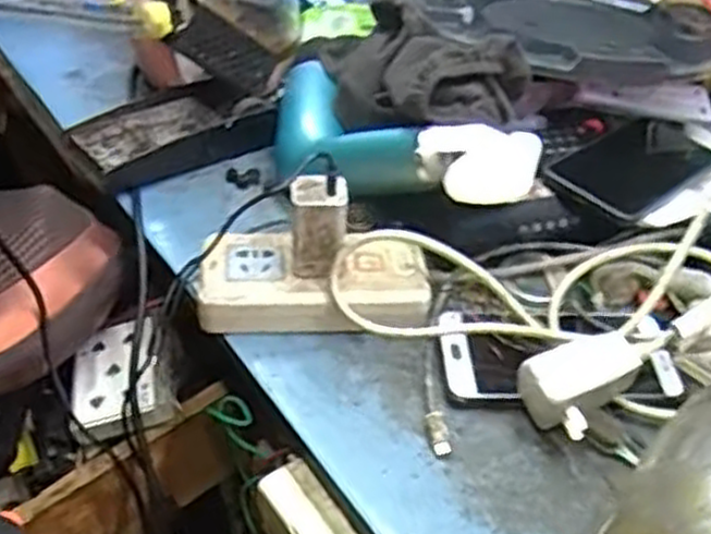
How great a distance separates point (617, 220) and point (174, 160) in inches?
13.54

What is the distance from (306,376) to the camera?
1.768ft

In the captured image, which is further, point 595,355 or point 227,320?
point 227,320

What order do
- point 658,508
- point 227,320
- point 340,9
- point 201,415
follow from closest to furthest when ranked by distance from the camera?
point 658,508
point 227,320
point 201,415
point 340,9

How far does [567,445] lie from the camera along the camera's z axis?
508mm

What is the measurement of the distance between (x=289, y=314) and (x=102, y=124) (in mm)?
266

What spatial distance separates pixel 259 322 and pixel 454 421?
0.139 metres

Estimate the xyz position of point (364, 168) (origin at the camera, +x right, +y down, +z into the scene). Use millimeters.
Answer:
(6, -71, 614)

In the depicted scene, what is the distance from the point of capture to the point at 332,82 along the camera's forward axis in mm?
702

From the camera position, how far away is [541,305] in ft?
1.898

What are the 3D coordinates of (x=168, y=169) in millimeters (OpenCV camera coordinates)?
(-149, -78, 689)

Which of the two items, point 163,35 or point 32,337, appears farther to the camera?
point 163,35

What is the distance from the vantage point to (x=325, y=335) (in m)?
0.564

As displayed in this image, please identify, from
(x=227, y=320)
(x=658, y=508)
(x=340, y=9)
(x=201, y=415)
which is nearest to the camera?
(x=658, y=508)

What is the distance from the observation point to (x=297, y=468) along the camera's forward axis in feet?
1.690

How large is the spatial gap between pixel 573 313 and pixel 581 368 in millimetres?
95

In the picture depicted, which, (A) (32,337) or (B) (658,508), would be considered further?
(A) (32,337)

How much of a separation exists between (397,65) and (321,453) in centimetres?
28.8

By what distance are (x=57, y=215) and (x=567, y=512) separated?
15.78 inches

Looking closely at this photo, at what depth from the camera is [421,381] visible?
1.758 ft

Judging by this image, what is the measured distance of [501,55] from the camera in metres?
0.585

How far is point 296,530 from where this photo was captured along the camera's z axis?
0.492 meters

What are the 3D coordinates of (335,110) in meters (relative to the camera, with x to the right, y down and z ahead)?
(-0.015, -0.123, 0.675)
